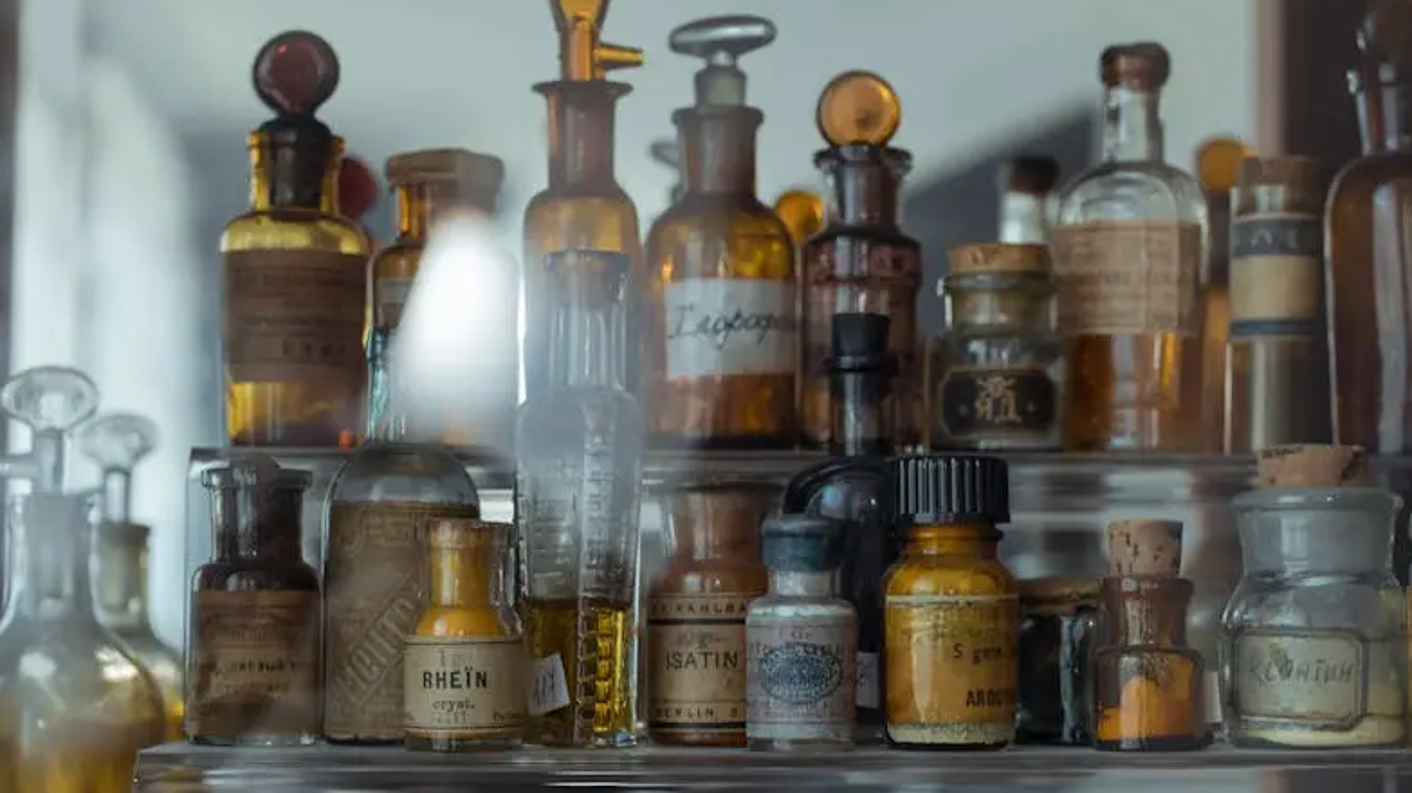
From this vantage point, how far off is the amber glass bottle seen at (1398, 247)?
About 0.998 m.
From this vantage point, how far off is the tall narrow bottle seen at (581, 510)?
About 0.948 m.
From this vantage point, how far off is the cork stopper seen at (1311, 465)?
About 0.941 m.
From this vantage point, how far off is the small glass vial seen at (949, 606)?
About 0.905 m.
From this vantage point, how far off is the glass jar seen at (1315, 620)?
About 0.916 m.
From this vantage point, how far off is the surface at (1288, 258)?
About 0.994 m.
